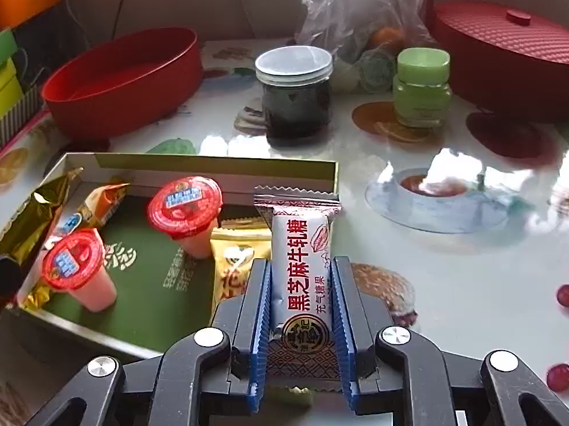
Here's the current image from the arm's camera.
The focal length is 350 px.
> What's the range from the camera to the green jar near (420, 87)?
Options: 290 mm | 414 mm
290 mm
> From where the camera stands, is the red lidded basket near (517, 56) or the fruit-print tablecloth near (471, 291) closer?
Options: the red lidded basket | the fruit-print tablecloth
the fruit-print tablecloth
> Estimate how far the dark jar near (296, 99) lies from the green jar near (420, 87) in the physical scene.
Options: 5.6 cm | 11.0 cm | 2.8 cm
11.0 cm
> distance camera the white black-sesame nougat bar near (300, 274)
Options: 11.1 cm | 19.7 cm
11.1 cm
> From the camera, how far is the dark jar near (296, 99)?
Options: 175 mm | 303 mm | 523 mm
303 mm
